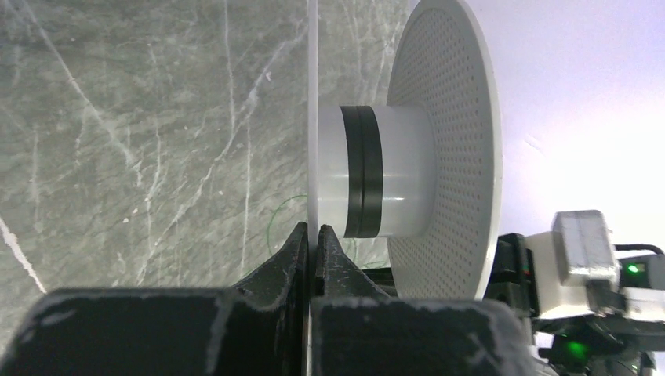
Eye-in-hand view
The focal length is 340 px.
- range offset the point at column 621, row 88 behind the point at column 35, row 154 (metres): 0.262
- the point at column 521, row 202 z-depth (metres): 0.658
- distant one of the point at column 288, row 253, the point at column 282, row 102: point at column 282, row 102
- the point at column 522, row 48 distance from lens (metres): 0.555
- camera depth of the point at column 292, row 120 (metres): 0.418
